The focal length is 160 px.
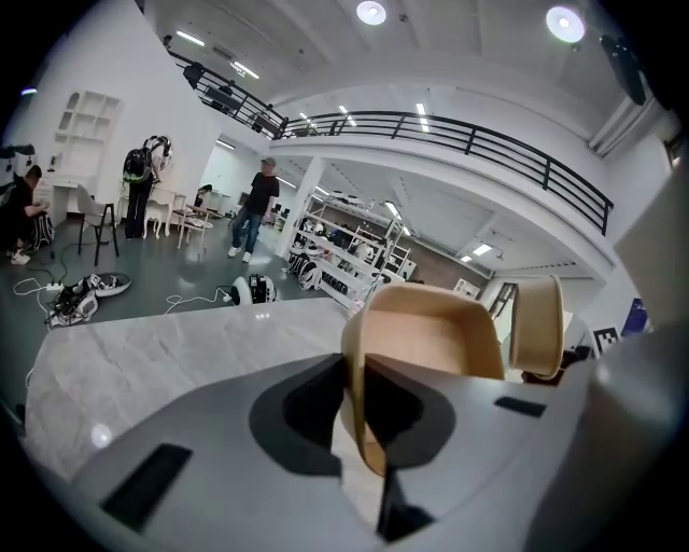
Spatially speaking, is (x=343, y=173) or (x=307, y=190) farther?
(x=343, y=173)

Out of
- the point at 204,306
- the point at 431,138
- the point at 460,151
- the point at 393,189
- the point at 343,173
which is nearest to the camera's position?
the point at 204,306

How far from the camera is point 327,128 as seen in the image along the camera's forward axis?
3.08m

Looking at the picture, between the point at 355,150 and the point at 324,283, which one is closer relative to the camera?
the point at 355,150

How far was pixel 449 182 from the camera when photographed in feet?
5.70

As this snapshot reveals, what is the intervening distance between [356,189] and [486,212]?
11.278 feet

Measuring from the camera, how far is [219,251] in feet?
7.64

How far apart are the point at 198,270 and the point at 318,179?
8.813 feet

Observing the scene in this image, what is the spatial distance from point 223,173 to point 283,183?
69.68 inches

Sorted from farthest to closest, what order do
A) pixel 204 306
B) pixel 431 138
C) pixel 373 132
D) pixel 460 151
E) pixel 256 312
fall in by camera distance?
pixel 373 132, pixel 431 138, pixel 460 151, pixel 204 306, pixel 256 312

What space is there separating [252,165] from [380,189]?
3743 mm

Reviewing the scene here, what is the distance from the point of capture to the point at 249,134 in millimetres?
2939

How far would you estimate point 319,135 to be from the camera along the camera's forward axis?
308.4 cm

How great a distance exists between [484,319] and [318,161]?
366.7 centimetres

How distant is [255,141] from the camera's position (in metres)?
3.19

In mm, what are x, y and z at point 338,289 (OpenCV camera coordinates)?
(-132, 296, 3304)

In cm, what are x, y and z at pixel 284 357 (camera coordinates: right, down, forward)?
(-17.4, 23.9, 42.7)

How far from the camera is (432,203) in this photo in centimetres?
314.5

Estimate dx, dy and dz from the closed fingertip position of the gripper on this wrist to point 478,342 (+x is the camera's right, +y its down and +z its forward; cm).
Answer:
(13.7, 2.0, 3.1)

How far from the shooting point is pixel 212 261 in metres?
2.00

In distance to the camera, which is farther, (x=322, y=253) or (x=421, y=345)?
(x=322, y=253)

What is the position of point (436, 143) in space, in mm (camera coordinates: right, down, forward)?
(1420, -2038, 1931)

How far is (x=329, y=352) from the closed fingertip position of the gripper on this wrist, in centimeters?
47.6

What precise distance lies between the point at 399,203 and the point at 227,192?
4.70 metres

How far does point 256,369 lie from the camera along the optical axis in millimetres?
349

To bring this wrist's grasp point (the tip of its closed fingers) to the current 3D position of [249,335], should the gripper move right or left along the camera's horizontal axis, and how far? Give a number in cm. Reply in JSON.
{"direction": "left", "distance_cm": 29.5}

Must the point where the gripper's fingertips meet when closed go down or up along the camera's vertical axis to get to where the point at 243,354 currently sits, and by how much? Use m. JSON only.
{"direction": "down", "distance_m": 0.157}
